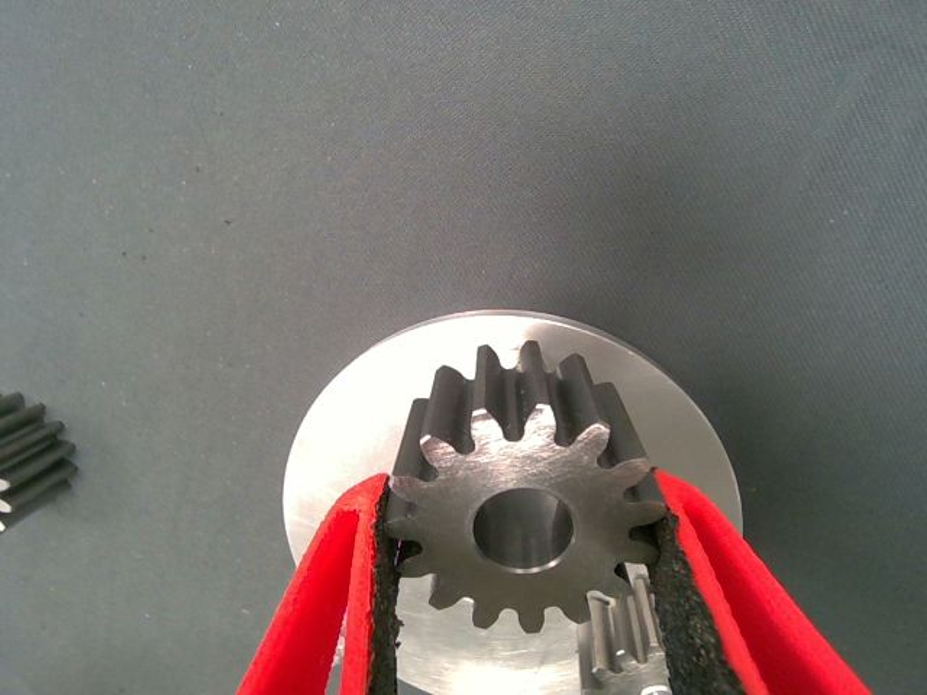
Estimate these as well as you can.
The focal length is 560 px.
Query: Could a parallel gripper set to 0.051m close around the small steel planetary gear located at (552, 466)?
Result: yes
